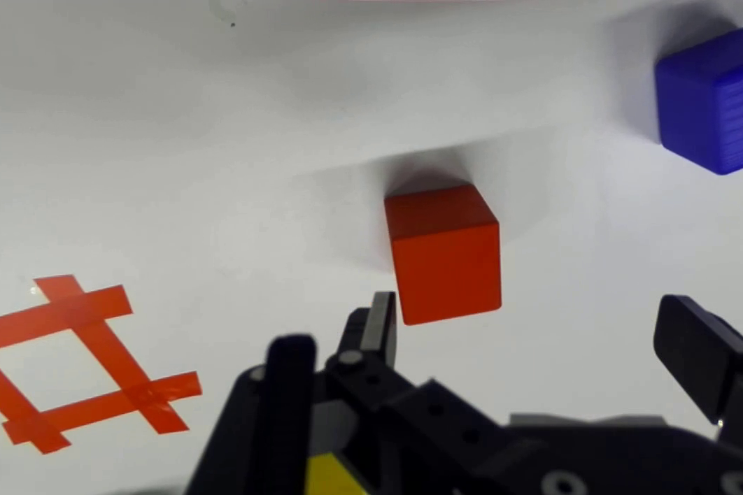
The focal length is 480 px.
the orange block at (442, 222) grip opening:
0.049 metres
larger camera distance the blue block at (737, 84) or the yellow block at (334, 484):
the yellow block
